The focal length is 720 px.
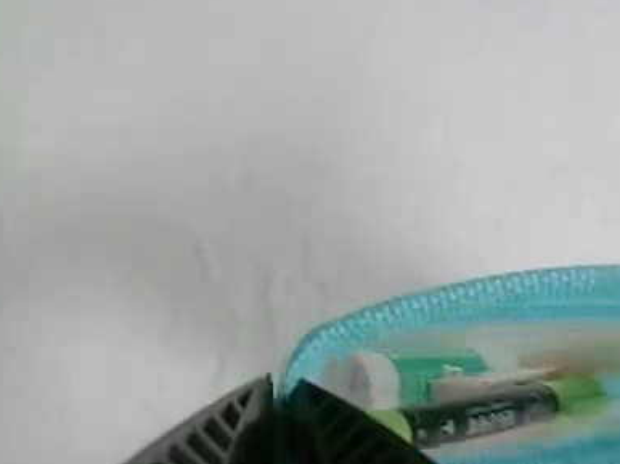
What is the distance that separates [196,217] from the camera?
14.39 inches

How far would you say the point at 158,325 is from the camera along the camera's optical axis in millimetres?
338

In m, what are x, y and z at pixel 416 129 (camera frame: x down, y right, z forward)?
(-0.057, 0.059, 0.404)

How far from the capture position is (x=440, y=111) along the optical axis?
16.20 inches

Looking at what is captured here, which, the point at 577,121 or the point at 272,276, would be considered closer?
the point at 272,276

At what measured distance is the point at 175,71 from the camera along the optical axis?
405 mm

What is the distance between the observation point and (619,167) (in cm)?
40.7

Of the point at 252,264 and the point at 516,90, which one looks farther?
the point at 516,90

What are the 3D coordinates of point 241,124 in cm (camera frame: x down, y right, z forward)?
(-5.8, -3.7, 39.3)

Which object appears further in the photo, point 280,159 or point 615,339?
point 280,159

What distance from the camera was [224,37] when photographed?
418 mm

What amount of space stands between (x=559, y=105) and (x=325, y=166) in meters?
0.146

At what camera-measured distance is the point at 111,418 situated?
0.317m

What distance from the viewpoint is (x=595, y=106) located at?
424 mm

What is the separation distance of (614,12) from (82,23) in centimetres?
32.4

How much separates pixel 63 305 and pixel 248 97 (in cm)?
15.0

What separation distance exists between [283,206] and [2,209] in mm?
138
